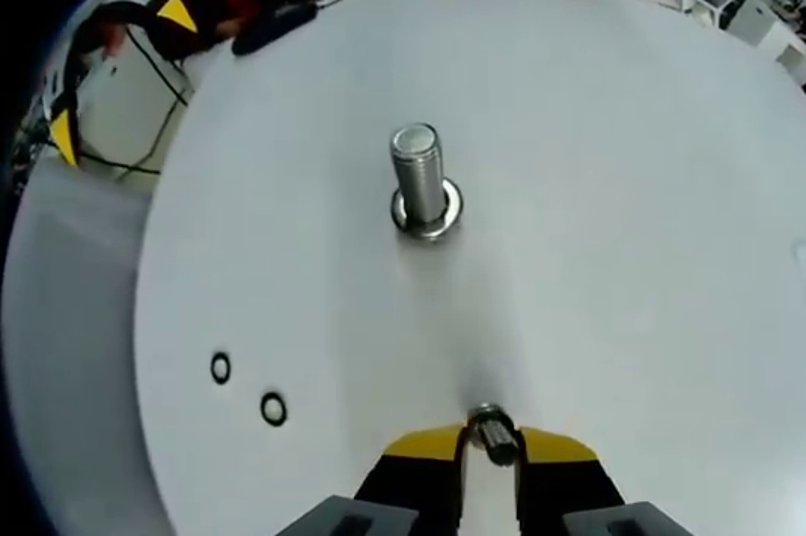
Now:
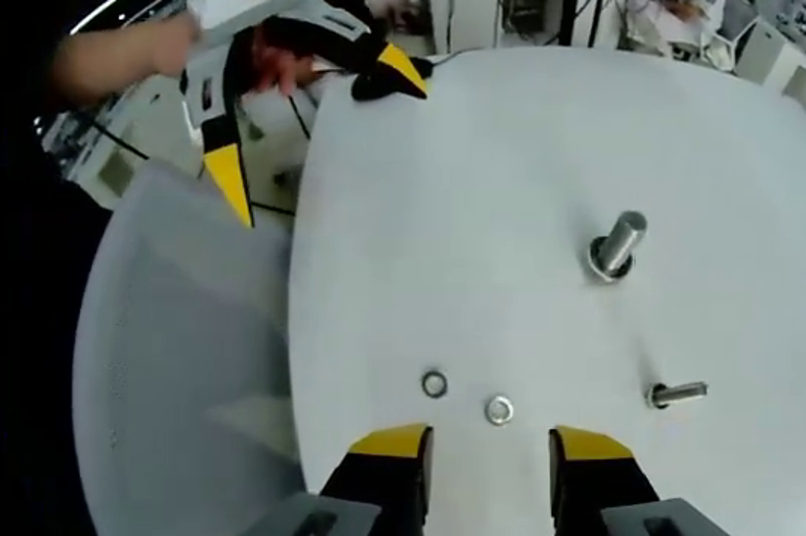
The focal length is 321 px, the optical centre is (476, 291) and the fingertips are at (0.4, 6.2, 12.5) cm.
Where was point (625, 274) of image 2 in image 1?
[458, 231]
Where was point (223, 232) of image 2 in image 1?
[95, 209]
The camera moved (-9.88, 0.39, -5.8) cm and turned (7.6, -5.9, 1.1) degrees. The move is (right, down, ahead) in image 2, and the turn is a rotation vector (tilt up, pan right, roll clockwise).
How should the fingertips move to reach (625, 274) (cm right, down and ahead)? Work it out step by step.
In image 1: (458, 231)
Lens distortion: too large to triangulate
Depth ≈ 21.1 cm
Right of the camera ≈ 10.7 cm
Down from the camera ≈ -1.2 cm
From the fingertips = (right, down, depth) − fingertips = (10.7, -1.2, 21.1) − (0.4, 6.2, 12.5) = (10.3, -7.4, 8.6) cm
Would closing now pinch that exact spot? no
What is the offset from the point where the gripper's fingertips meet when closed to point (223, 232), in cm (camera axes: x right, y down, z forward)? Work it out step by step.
In image 1: (95, 209)
Lens distortion: too large to triangulate
Depth ≈ 21.0 cm
Right of the camera ≈ -21.9 cm
Down from the camera ≈ -5.1 cm
From the fingertips = (right, down, depth) − fingertips = (-21.9, -5.1, 21.0) − (0.4, 6.2, 12.5) = (-22.3, -11.3, 8.5) cm
Would closing now pinch that exact spot? no
